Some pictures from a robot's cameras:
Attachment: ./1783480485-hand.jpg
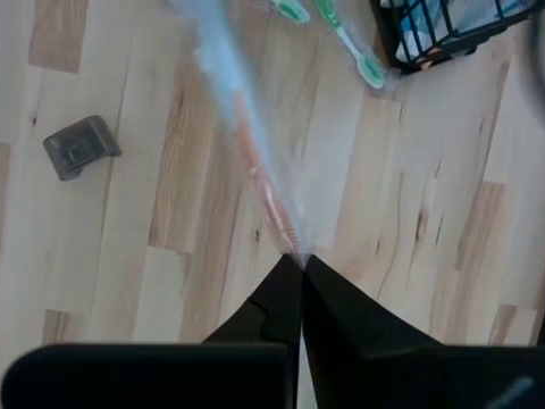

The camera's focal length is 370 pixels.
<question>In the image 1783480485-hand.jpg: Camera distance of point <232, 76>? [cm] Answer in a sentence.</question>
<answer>Measured from the camera, point <232, 76> is 34.2 cm away.</answer>
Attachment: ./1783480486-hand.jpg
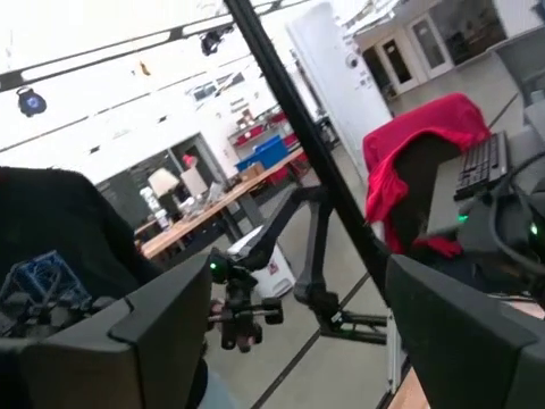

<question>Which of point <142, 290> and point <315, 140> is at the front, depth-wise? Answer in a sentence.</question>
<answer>Depth-wise, of point <142, 290> and point <315, 140>, the nearer is point <142, 290>.</answer>
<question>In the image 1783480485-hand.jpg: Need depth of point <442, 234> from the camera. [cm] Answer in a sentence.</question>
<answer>Looking through the camera, point <442, 234> is about 36.8 cm away.</answer>
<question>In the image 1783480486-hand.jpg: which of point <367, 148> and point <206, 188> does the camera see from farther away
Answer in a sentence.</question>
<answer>Ranking point <367, 148> and point <206, 188> by depth, the farther comes out as point <206, 188>.</answer>
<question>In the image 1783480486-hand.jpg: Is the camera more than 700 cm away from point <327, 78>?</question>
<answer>no</answer>
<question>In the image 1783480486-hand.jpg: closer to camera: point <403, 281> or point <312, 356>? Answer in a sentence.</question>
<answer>The nearer to the camera, of point <403, 281> and point <312, 356>, is point <403, 281>.</answer>
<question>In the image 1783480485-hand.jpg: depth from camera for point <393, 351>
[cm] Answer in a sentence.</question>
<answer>The camera is separated from point <393, 351> by 5.6 cm.</answer>
